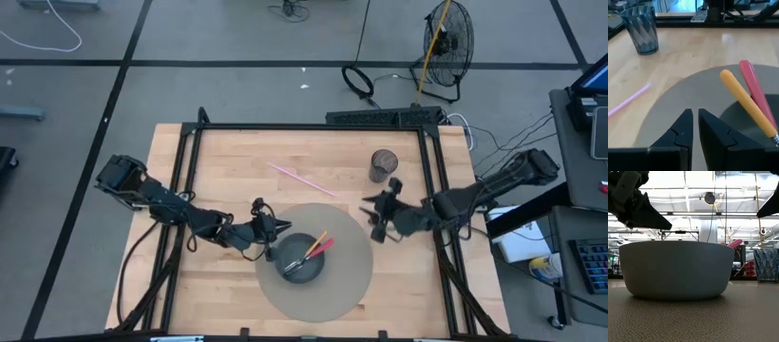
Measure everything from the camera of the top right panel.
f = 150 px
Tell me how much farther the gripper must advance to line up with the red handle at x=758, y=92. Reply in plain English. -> Around 8.1 cm forward.
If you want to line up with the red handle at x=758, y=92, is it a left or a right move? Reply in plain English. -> Pretty sure it's right.
